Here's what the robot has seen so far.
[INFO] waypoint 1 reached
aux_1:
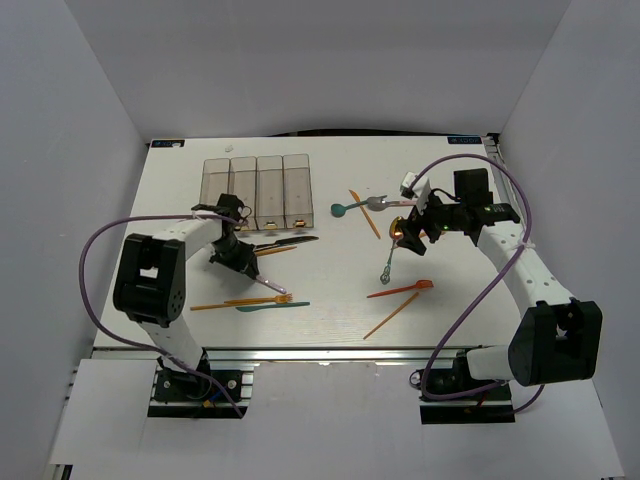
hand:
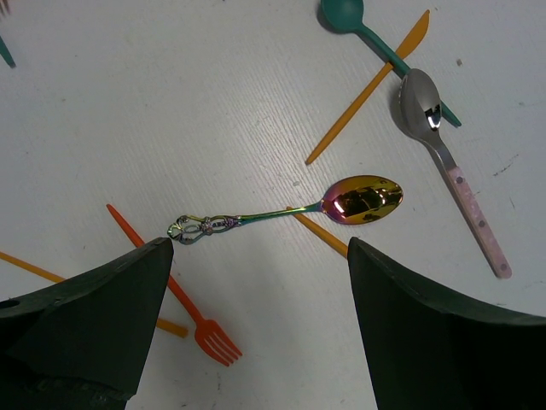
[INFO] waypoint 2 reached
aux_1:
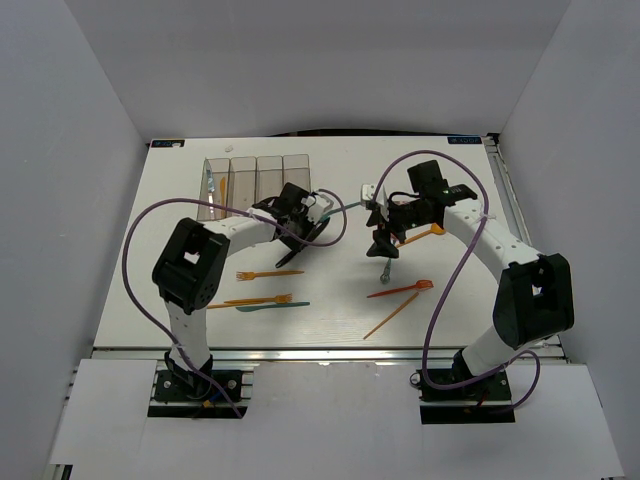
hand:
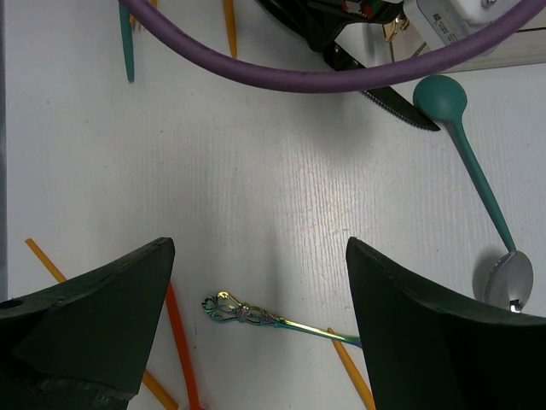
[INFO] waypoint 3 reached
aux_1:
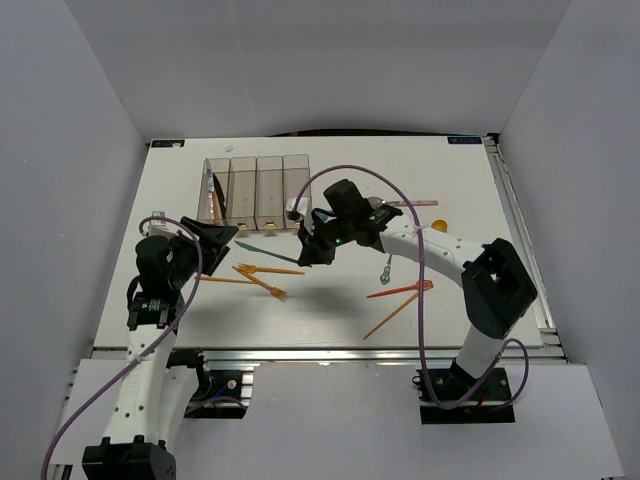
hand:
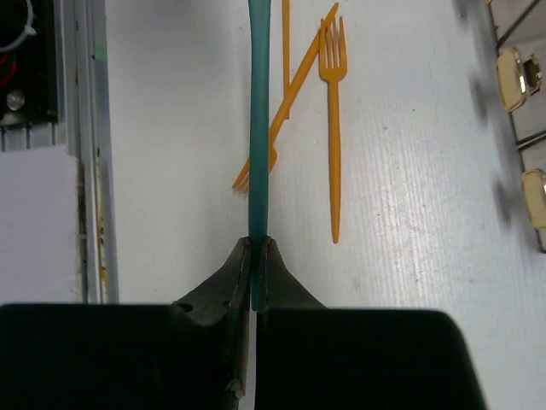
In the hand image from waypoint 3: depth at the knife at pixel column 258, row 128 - 14 cm.
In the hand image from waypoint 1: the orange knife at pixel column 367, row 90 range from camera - 31 cm.
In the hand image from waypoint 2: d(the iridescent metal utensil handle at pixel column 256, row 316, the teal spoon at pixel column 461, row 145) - 23 cm.
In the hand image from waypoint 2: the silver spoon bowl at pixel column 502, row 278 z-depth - 27 cm.
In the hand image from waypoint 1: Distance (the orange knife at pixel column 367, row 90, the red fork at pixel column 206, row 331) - 26 cm.
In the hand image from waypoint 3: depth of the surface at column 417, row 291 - 25 cm.
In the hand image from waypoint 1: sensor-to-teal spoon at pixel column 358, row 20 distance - 31 cm.
